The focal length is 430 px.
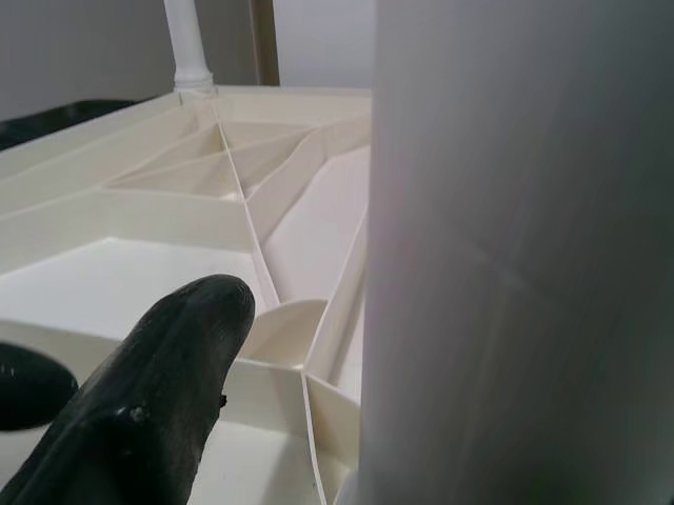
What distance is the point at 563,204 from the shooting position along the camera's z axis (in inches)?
2.67

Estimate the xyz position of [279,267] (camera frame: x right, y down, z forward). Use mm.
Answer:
(-30, 10, 215)

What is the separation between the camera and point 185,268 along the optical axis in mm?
223

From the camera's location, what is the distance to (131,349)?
6.5 centimetres

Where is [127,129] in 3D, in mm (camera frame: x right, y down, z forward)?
(-167, -93, 337)

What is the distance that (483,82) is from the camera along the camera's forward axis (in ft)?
0.22

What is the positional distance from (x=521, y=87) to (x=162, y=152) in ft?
1.17

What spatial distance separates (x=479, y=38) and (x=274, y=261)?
0.17 metres

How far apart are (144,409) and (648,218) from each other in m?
0.08

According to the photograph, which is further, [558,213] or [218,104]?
[218,104]

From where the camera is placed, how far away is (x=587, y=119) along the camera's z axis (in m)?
0.06

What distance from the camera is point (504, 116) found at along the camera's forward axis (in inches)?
2.63

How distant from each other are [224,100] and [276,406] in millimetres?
399

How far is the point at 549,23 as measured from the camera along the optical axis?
0.06 metres

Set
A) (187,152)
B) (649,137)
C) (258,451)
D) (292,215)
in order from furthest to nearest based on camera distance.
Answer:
(187,152), (292,215), (258,451), (649,137)

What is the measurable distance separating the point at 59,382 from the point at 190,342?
53 millimetres

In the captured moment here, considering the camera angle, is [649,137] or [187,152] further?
[187,152]

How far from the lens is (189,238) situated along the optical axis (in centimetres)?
24.0

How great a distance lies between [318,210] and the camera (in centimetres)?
27.6

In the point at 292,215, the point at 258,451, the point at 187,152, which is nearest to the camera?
the point at 258,451

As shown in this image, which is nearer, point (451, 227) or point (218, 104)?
point (451, 227)

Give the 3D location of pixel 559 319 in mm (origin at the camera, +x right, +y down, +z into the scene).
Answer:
(33, 11, 63)

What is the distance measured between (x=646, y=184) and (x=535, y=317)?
0.03 m
